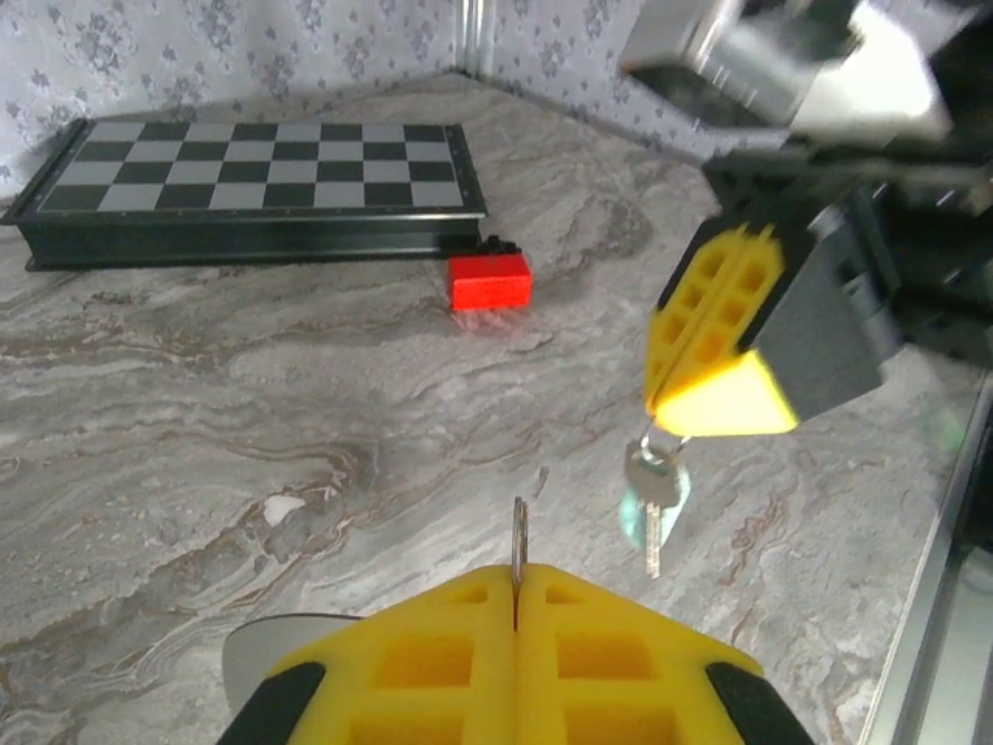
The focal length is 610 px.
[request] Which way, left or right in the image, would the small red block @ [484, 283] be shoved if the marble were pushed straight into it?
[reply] right
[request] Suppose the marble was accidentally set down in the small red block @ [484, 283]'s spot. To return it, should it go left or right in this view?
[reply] left
